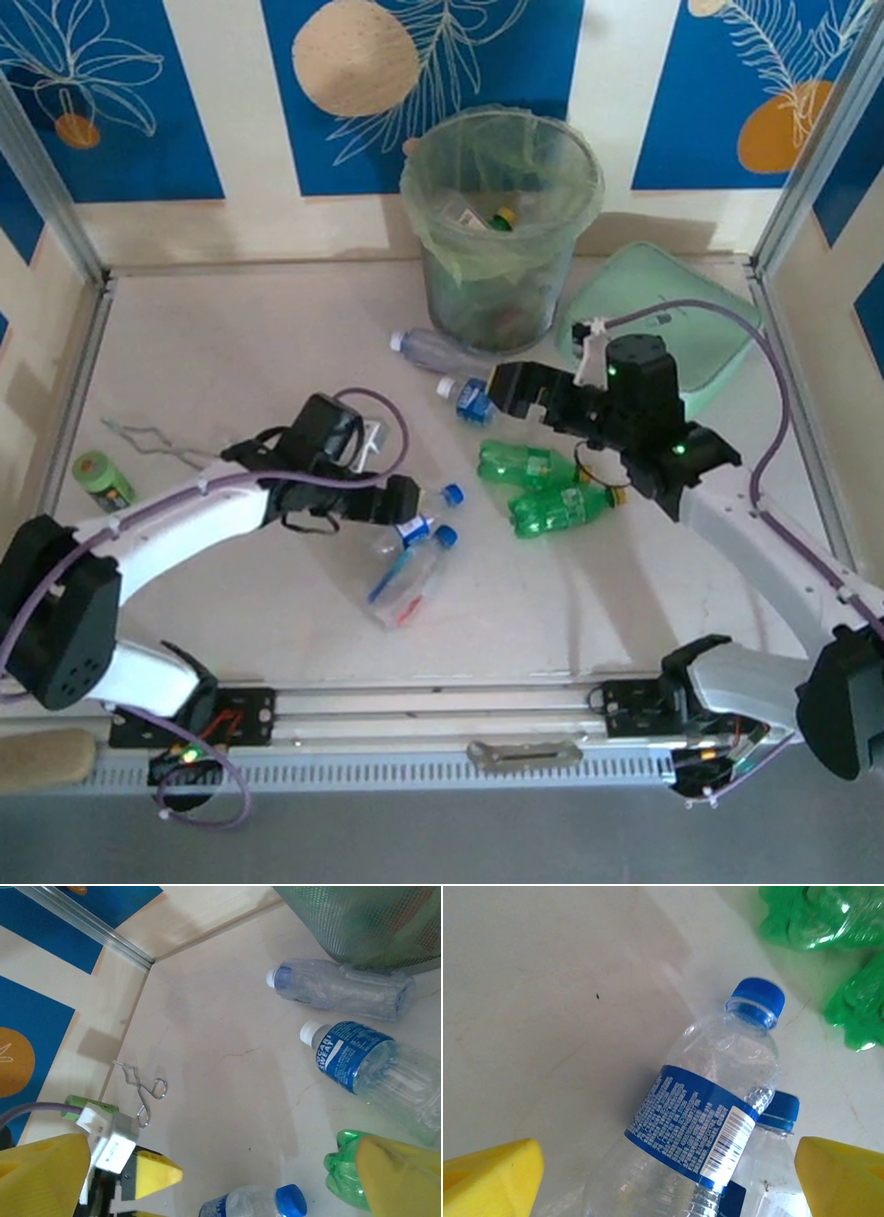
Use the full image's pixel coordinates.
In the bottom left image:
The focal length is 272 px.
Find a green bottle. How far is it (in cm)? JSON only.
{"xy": [342, 1172], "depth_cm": 21.8}
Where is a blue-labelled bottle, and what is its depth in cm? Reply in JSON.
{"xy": [358, 1058], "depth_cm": 23.7}
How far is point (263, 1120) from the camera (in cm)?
35.3
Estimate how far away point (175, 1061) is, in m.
0.538
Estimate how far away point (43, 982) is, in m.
0.666
